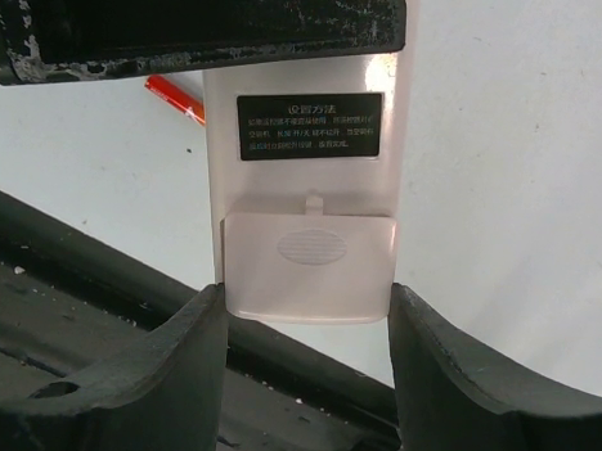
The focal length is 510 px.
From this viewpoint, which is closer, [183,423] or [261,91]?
[183,423]

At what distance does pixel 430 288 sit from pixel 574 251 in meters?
0.108

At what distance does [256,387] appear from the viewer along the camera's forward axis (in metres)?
0.369

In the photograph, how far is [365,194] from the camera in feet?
0.459

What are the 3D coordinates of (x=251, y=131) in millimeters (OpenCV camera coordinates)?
(-13, -25, 134)

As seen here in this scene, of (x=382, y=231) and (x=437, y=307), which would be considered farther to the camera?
(x=437, y=307)

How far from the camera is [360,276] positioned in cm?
14.8

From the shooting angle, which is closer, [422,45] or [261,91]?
[261,91]

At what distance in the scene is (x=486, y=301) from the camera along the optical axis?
36.4cm

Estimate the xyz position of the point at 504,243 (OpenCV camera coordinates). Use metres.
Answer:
(0.143, 0.013, 0.348)

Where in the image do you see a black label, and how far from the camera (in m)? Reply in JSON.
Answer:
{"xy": [309, 126], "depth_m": 0.133}

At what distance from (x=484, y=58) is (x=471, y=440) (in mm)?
282

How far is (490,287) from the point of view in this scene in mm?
361

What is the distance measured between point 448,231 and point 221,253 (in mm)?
230

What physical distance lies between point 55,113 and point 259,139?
0.207 metres

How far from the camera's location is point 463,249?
347mm

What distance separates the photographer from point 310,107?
131 mm

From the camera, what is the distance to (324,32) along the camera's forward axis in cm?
11.3

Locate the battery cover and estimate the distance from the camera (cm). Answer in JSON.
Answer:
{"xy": [308, 262], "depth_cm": 14.6}
